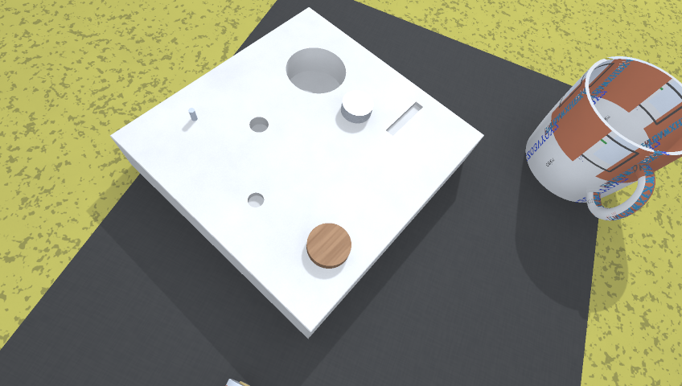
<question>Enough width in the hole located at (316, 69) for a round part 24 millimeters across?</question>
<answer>Yes</answer>
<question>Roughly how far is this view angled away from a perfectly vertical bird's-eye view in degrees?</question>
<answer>~27°</answer>
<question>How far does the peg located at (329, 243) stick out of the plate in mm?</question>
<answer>~7 millimeters</answer>
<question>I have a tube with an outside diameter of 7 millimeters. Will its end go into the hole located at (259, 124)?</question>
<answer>Yes</answer>
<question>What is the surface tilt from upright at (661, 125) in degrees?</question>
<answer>~1°</answer>
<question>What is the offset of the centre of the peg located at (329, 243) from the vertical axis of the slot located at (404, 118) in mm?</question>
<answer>~128 millimeters</answer>
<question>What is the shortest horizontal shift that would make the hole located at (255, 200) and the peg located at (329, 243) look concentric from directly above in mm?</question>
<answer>~61 millimeters</answer>
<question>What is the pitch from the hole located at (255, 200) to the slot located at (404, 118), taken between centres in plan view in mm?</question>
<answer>~138 millimeters</answer>
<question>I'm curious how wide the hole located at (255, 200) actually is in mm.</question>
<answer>~11 millimeters</answer>
